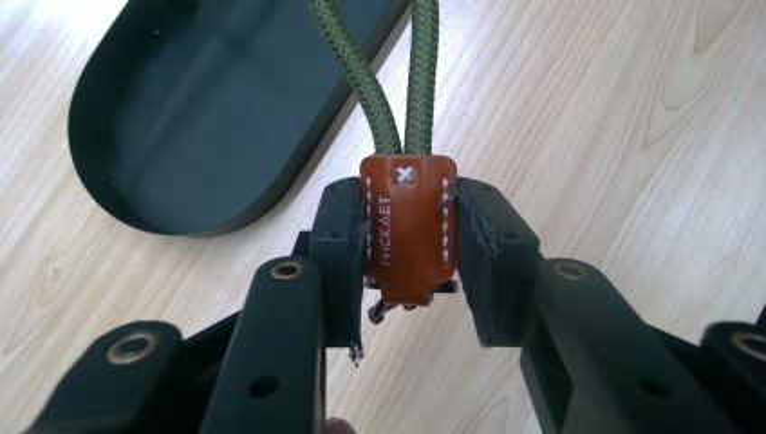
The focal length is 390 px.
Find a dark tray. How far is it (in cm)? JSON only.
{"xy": [212, 93], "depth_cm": 27.8}
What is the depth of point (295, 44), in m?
0.276
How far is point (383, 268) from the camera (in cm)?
9.7
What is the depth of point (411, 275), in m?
0.097
